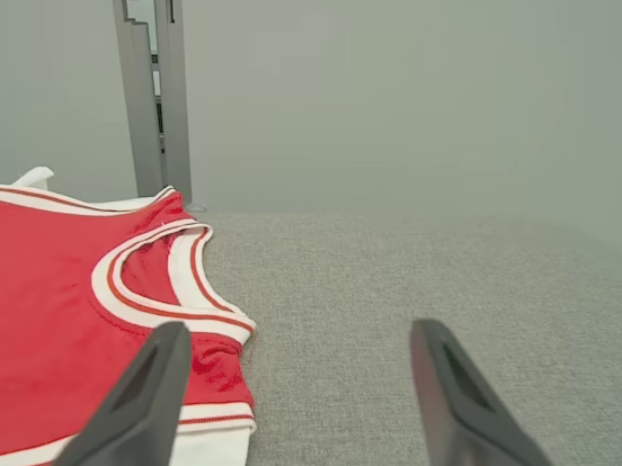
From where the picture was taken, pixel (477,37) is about 69 centimeters away.
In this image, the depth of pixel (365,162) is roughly 74 centimeters.
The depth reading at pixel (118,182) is 72 centimeters.
